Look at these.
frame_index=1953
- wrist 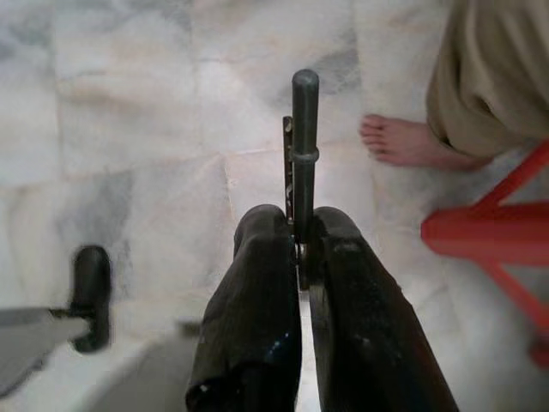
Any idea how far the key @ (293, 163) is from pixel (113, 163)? Around 63.2 centimeters.
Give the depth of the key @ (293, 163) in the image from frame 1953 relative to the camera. Around 8.2 centimeters.
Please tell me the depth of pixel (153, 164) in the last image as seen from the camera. Around 63.4 centimeters.
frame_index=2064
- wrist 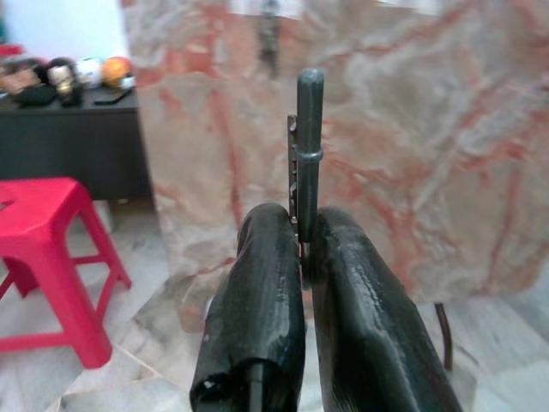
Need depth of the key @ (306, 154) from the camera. Around 8.1 centimeters.
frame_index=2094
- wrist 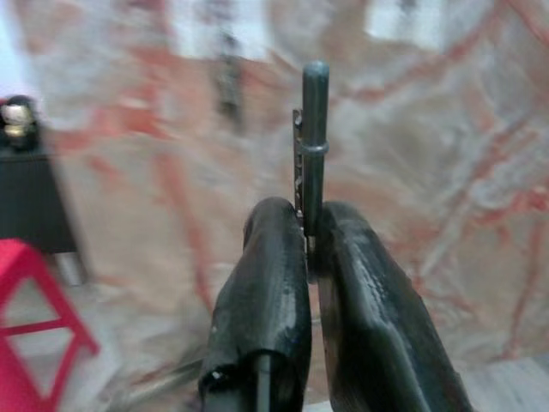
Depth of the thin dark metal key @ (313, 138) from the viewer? Around 8.1 centimeters.
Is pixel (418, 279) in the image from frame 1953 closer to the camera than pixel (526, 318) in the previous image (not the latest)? Yes.
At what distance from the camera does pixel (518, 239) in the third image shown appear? Around 61.0 centimeters.
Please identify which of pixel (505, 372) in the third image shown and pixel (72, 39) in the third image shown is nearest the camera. Pixel (72, 39) in the third image shown.
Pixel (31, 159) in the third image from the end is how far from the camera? Around 62.7 centimeters.
